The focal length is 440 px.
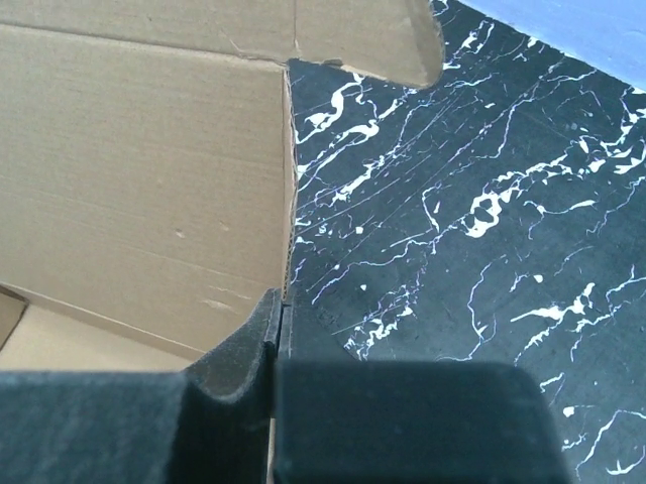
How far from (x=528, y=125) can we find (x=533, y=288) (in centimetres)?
14.7

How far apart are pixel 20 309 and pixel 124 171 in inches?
8.80

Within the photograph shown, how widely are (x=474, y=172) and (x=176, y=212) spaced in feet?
0.86

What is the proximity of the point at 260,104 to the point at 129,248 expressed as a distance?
120 mm

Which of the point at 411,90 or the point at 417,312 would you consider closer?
the point at 417,312

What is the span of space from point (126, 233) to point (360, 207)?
20.1 centimetres

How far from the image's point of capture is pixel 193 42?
0.440 feet

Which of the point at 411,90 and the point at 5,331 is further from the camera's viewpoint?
the point at 411,90

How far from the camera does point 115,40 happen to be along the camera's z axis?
0.466 feet

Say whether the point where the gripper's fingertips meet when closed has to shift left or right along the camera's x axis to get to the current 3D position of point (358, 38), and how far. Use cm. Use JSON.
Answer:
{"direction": "right", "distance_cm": 2.2}

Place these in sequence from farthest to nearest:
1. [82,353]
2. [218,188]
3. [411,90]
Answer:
[411,90], [82,353], [218,188]

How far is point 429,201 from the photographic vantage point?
14.14 inches

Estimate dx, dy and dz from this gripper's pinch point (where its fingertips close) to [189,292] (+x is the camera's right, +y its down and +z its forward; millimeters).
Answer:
(-58, 8, 81)

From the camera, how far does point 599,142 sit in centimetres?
36.1

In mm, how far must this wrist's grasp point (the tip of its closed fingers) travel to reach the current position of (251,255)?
50

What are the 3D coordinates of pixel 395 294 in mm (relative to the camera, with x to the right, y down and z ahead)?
(54, 40, 329)

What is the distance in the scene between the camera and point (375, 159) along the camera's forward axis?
38.3 cm

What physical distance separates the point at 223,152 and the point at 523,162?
0.29 m

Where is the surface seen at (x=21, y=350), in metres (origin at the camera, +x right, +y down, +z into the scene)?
(-0.226, 0.081, 0.316)

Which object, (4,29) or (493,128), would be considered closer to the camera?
(4,29)

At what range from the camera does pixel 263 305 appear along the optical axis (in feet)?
0.41

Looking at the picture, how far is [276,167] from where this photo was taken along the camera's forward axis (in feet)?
0.52

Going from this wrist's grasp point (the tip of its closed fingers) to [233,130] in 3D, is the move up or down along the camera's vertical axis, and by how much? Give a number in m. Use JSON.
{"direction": "up", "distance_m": 0.058}

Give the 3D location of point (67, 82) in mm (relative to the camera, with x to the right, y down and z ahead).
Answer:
(-96, -60, 159)

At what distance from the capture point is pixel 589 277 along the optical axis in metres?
0.32

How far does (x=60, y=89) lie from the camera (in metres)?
0.16

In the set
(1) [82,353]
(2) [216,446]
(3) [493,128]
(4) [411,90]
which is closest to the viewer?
(2) [216,446]
